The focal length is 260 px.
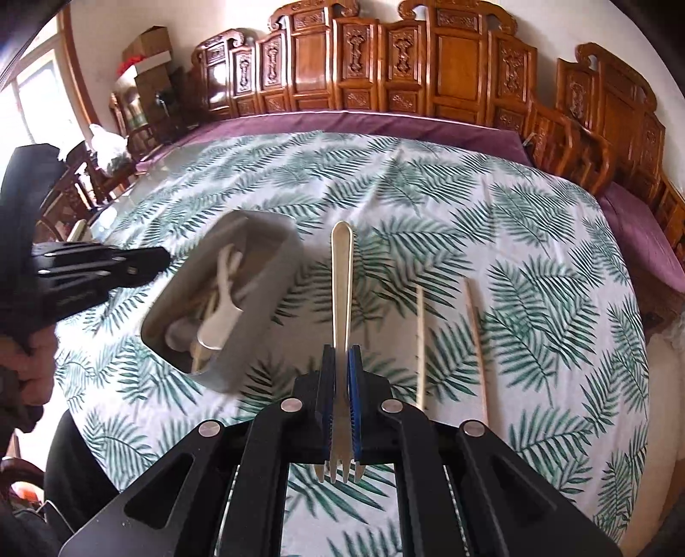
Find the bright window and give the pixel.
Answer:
(30, 107)

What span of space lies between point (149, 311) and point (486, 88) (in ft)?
4.241

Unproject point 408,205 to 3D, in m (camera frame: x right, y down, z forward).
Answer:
(0.100, -0.124, 0.371)

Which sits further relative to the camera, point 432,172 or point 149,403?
point 432,172

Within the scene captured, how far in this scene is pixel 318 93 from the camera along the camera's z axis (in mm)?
1054

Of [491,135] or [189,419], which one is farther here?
[491,135]

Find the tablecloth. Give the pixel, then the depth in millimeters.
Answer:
(428, 193), 389 millimeters

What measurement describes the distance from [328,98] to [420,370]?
1.325 meters

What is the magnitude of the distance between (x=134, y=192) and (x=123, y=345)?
61.9 centimetres

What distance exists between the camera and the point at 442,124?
84.9cm

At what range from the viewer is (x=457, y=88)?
0.798 meters

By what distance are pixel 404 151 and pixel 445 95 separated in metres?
0.724

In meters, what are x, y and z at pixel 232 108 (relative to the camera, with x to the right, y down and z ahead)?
(-0.682, -1.137, 1.267)

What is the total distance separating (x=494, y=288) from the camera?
27.2 centimetres

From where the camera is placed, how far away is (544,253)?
0.294 m

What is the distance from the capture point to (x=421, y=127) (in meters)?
0.838

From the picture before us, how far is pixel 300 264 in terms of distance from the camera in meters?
0.317

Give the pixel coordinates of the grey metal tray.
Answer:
(273, 256)

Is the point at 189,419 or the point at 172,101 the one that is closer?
the point at 189,419

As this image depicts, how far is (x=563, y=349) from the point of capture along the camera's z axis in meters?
0.213
